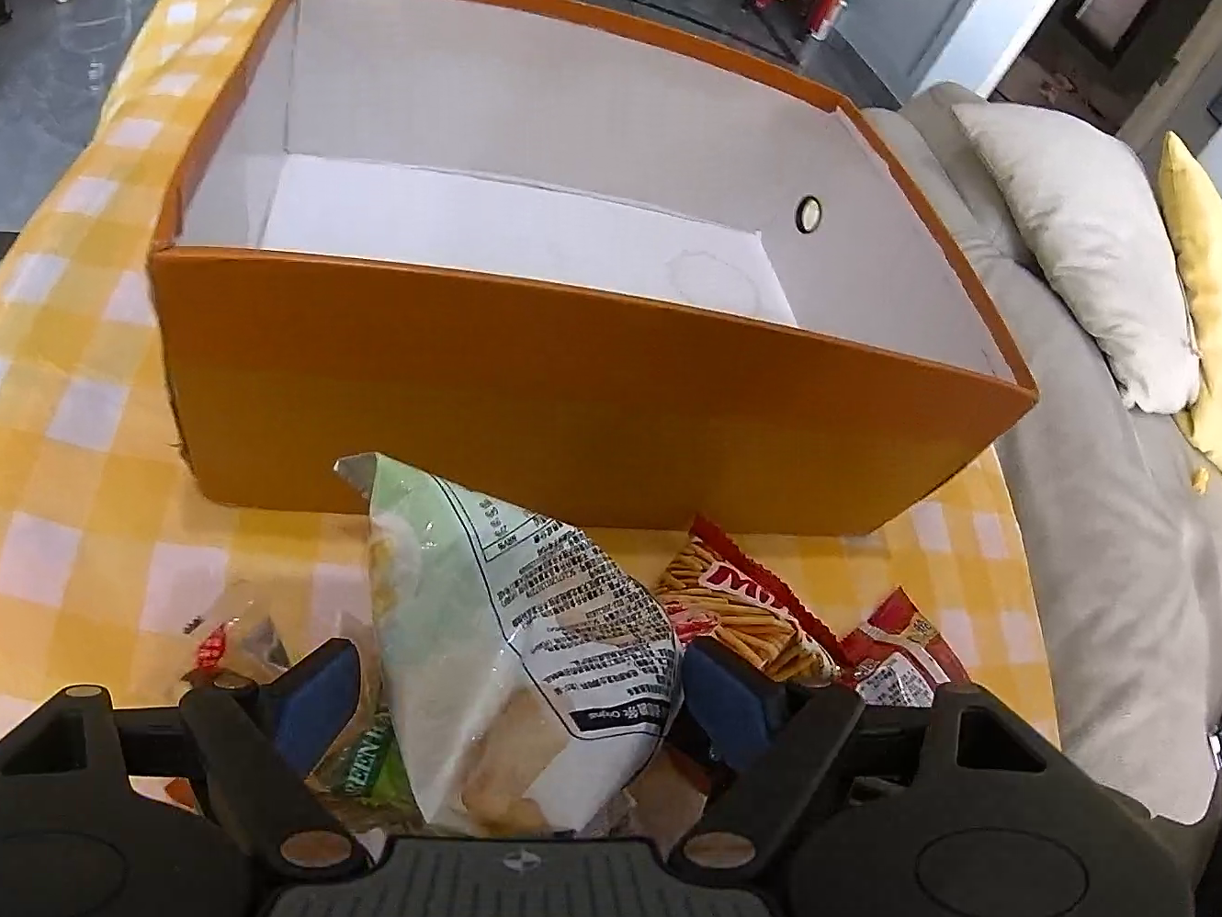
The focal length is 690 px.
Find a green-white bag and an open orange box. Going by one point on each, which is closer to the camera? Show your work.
Green-white bag: at (518, 637), depth ≈ 13.3 cm
Open orange box: at (610, 425), depth ≈ 19.7 cm
Comparison: 13.3 < 19.7
Closer to the camera: green-white bag
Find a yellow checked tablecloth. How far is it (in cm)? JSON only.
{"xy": [13, 462], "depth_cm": 20.0}
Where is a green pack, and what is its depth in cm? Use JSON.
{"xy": [362, 765], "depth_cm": 16.0}
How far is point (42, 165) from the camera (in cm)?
80.0
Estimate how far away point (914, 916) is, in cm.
4.5
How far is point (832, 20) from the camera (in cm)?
209.9
